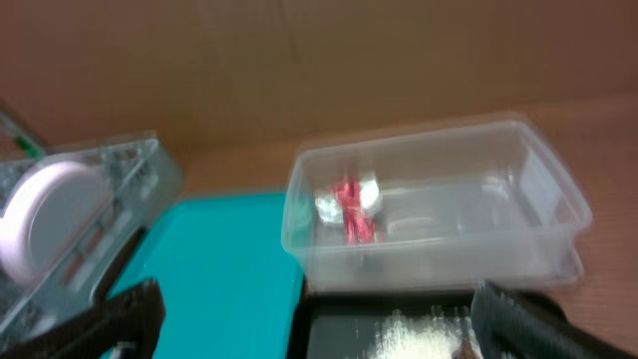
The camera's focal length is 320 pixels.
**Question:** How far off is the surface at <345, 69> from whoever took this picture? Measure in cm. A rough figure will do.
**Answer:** 63 centimeters or so.

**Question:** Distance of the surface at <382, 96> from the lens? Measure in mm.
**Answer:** Maybe 655 millimeters.

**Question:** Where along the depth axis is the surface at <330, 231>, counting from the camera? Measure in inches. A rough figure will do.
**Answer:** The surface at <330, 231> sits about 20 inches away.

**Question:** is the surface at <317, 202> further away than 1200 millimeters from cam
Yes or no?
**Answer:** No

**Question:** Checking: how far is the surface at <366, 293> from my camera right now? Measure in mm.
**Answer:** Approximately 402 millimeters.

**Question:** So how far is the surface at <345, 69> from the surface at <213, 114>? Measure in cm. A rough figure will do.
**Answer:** I get 31 centimeters.

